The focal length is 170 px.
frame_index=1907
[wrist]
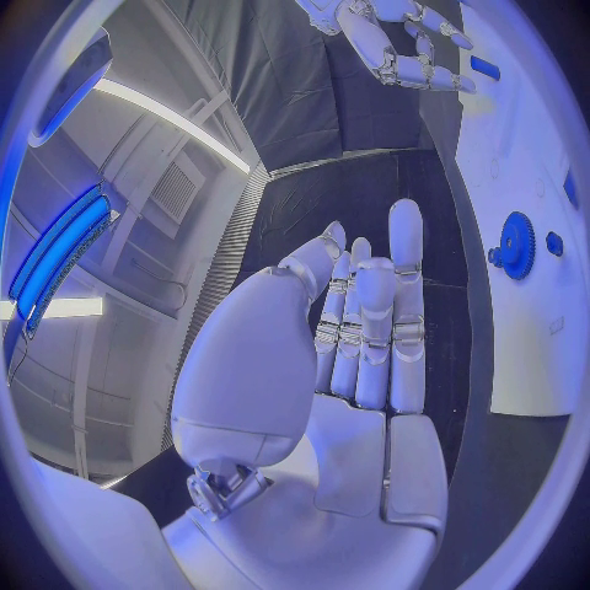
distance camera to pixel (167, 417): 1067 mm.
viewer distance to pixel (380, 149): 987 mm.
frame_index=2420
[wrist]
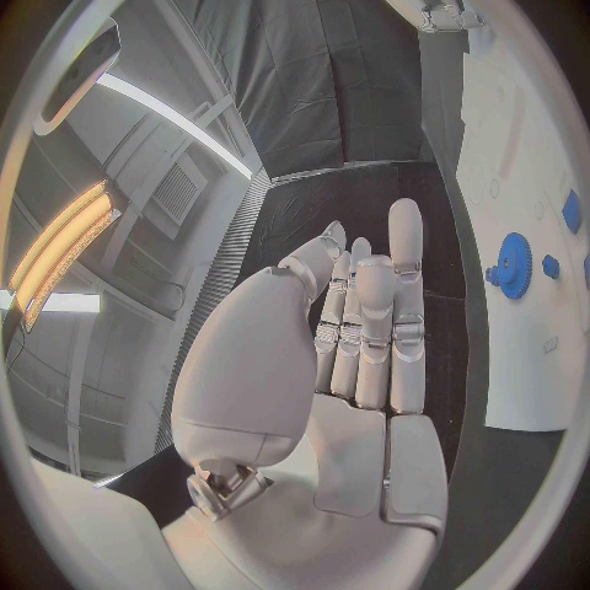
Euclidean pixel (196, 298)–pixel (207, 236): 578 mm.
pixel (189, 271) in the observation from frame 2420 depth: 1426 mm.
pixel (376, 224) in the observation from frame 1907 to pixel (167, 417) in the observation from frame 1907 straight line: 1981 mm.
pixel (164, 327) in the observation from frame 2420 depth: 1254 mm.
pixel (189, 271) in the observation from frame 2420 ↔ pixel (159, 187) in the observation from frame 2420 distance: 813 mm.
